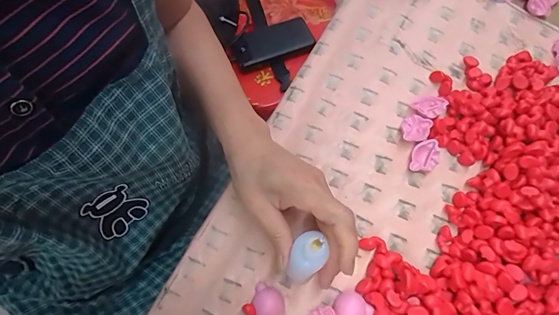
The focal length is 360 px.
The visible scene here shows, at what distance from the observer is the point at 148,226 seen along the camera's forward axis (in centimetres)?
36.4

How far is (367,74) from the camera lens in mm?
423

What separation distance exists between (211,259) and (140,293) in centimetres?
15.2

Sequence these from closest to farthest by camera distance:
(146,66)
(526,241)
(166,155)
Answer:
(146,66) < (166,155) < (526,241)

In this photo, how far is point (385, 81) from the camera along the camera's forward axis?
422mm

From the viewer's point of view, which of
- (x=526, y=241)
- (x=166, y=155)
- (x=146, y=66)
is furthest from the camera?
(x=526, y=241)

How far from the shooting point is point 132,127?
0.273 metres

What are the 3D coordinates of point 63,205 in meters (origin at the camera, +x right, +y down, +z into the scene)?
(-0.164, 0.036, 0.276)

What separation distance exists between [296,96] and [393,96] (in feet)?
0.362

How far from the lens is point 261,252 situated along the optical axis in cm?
34.7

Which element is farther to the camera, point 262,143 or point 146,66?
point 262,143

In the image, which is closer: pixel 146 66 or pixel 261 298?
pixel 146 66

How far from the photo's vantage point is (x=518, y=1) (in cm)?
47.7

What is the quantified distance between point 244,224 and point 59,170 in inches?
6.74

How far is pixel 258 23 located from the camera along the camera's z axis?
75.2cm

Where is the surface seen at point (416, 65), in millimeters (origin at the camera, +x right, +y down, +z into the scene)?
(162, -108, 430)

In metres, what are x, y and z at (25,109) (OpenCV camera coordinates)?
(-0.149, -0.028, 0.214)

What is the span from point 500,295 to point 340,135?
0.676ft

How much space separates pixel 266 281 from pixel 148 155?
0.510 ft

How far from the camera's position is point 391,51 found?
434 mm

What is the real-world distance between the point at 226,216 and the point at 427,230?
201 mm

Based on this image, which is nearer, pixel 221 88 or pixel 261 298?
pixel 261 298

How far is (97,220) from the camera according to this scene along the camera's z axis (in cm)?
31.4
